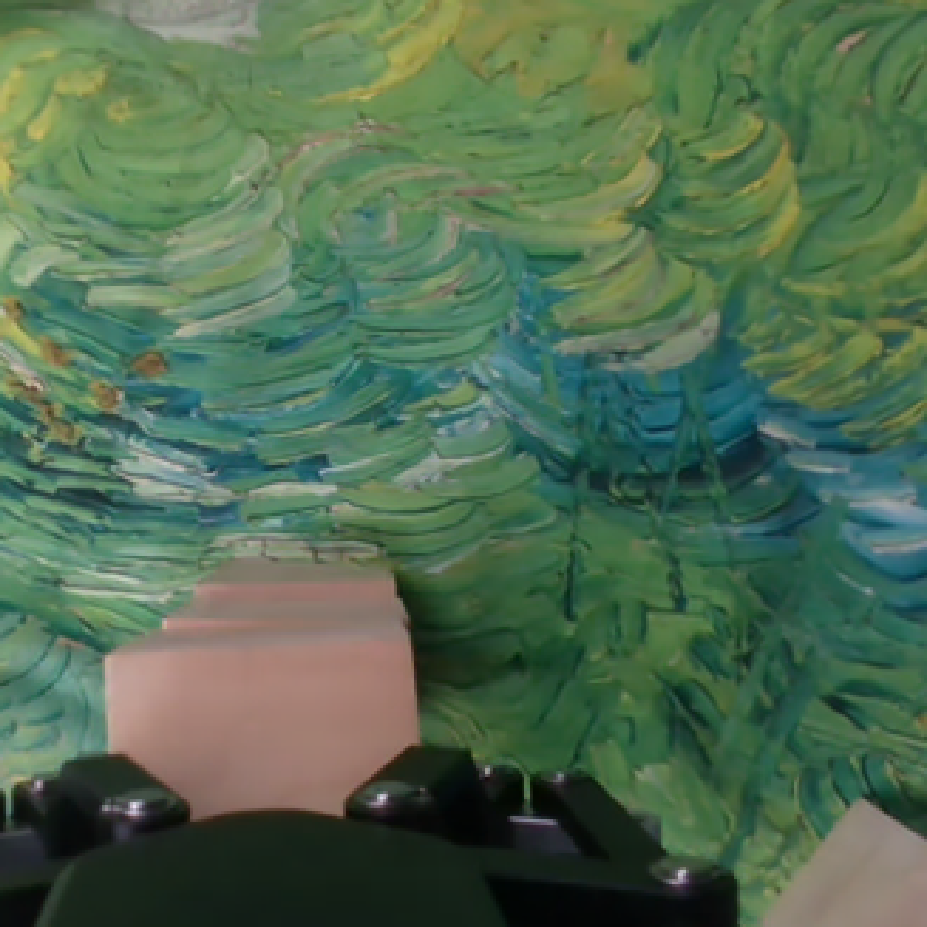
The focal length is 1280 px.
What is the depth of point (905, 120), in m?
0.471
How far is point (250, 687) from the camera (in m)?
0.228
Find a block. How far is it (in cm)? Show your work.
Position in the image: (265, 712)
Opposite edges: (110, 729), (415, 715)
Apparent size = sqrt((415 - 110)^2 + (729 - 715)^2) = 305 px
Actual size: about 5.4 cm
Depth = focal length * actual size / apparent size = 1280 * 5.4 / 305 = 22.7 cm
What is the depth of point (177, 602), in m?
0.472
